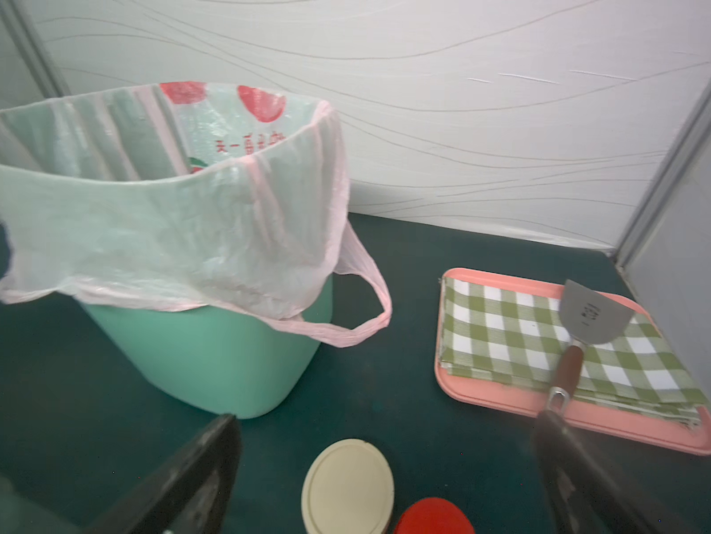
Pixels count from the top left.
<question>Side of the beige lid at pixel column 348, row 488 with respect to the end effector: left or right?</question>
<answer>left</answer>
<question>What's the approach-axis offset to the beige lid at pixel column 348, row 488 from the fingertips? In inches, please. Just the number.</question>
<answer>3.5</answer>
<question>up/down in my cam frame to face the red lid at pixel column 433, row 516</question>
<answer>down</answer>
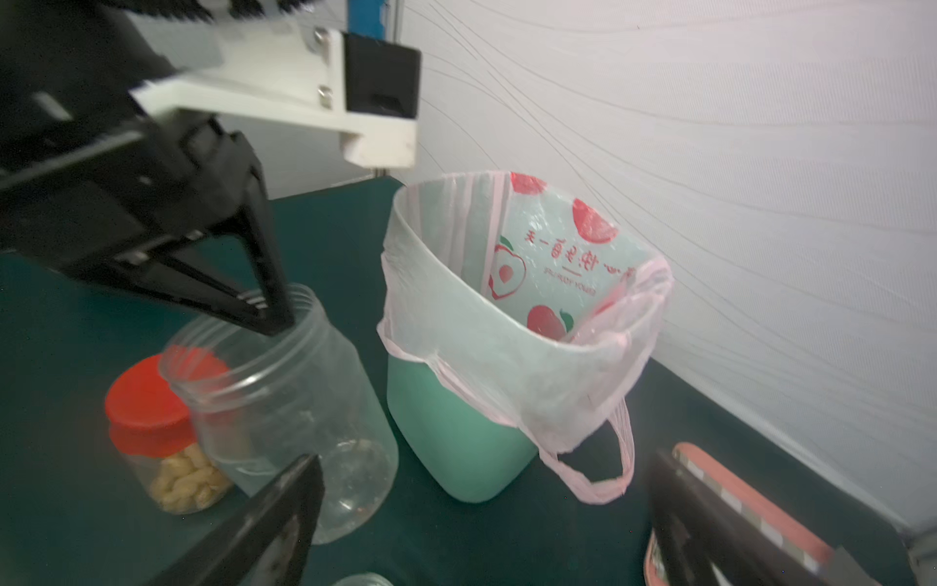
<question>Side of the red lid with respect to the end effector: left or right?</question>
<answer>left</answer>
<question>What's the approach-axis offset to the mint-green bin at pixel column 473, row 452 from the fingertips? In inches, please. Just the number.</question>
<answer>5.8</answer>
